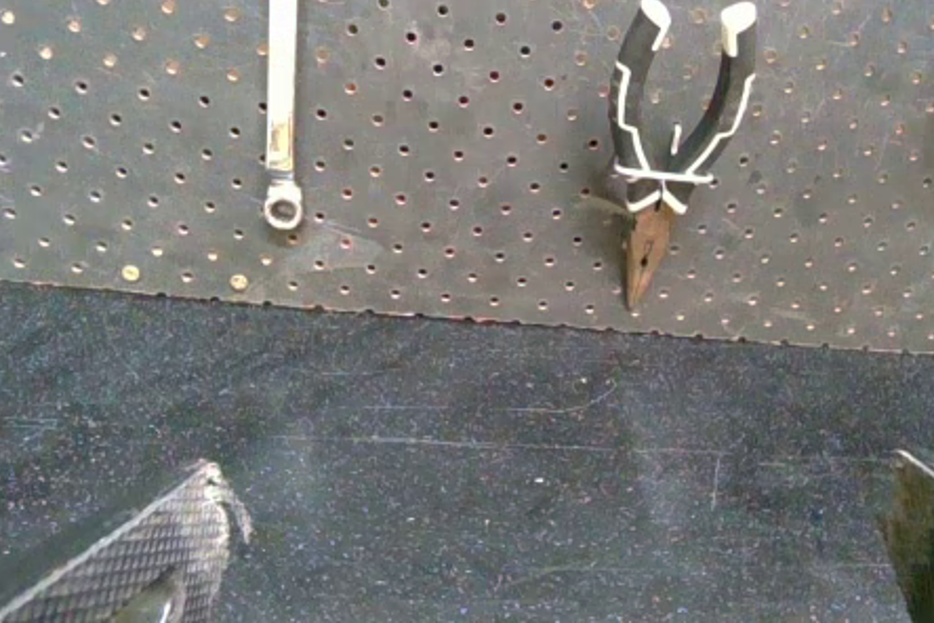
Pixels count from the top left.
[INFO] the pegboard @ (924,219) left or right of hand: right
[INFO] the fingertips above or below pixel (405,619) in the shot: above
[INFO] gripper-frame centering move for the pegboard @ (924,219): right by 20.1 centimeters; down by 7.6 centimeters
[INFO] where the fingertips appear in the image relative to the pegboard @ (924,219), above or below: below
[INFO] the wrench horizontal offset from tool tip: left by 13.3 centimeters
